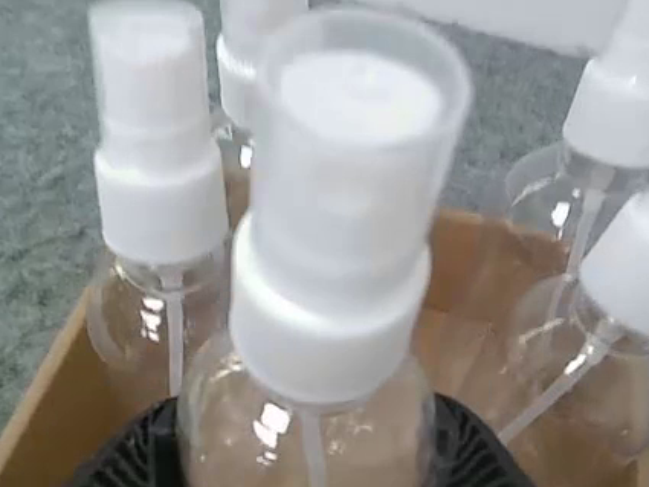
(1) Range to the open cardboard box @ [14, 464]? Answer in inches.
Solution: The distance from the camera to the open cardboard box @ [14, 464] is 7.4 inches.
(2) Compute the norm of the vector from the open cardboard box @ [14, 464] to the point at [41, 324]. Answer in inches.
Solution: The open cardboard box @ [14, 464] and the point at [41, 324] are 3.6 inches apart.
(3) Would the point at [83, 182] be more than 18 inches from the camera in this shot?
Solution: No.
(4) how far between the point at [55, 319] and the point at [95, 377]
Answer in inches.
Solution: The vector from the point at [55, 319] to the point at [95, 377] has a length of 2.4 inches.
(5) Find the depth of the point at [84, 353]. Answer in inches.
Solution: The depth of the point at [84, 353] is 8.6 inches.
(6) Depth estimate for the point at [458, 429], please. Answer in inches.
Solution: Relative to the camera, the point at [458, 429] sits at a depth of 4.5 inches.
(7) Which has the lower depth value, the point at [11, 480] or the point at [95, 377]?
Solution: Comparing the point at [11, 480] with the point at [95, 377], the nearer to the camera is the point at [11, 480].
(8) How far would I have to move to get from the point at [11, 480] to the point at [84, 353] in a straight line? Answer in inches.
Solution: The estimated distance from the point at [84, 353] to the point at [11, 480] is 1.7 inches.
